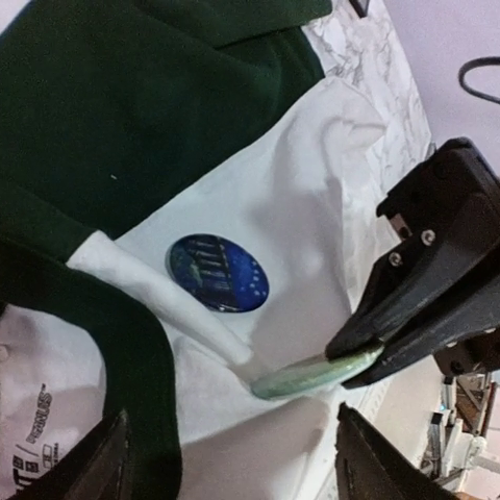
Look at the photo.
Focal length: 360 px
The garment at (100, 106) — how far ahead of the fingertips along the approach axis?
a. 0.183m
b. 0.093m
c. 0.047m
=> b
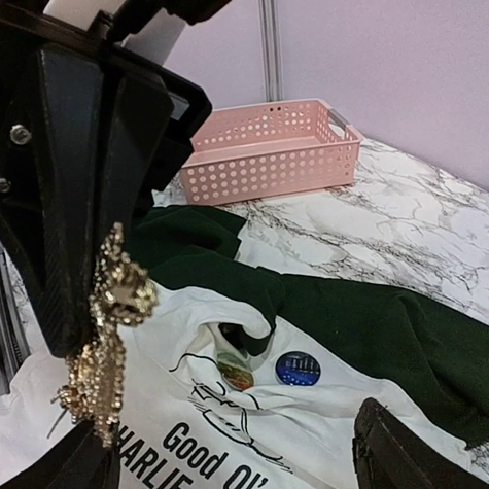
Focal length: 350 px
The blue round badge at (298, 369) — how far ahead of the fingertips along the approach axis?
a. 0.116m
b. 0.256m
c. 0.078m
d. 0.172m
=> d
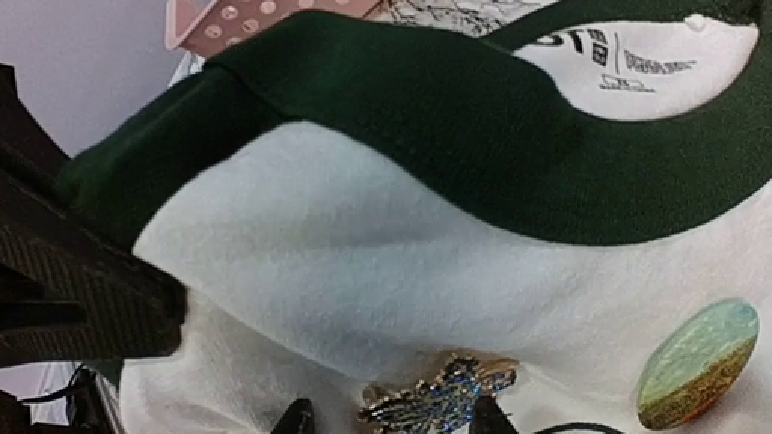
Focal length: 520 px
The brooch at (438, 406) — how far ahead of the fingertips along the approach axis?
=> 0.010m.
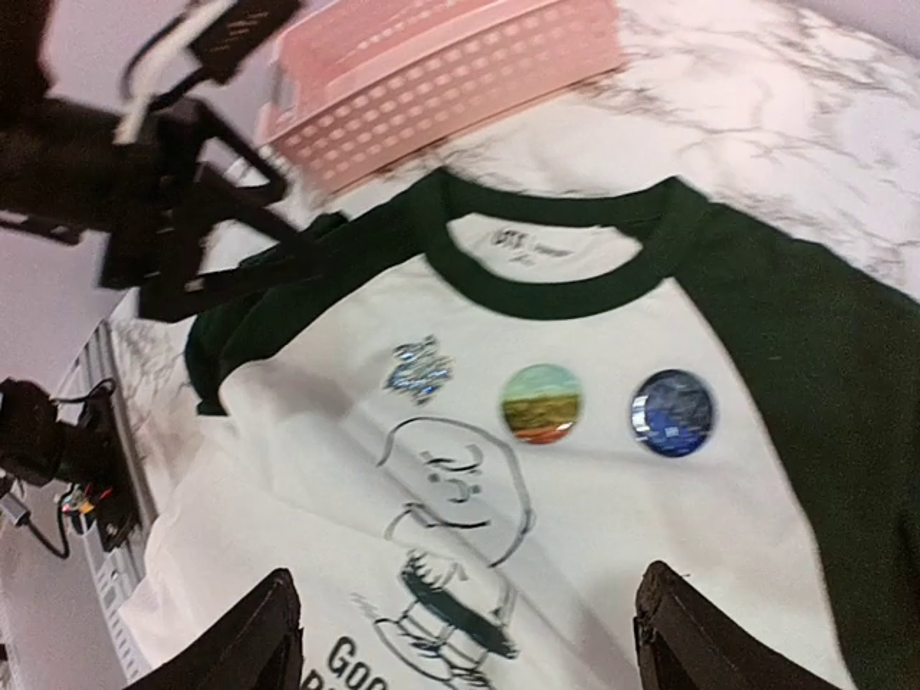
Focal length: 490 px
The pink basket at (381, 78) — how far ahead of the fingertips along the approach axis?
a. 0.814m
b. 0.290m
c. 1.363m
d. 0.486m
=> b
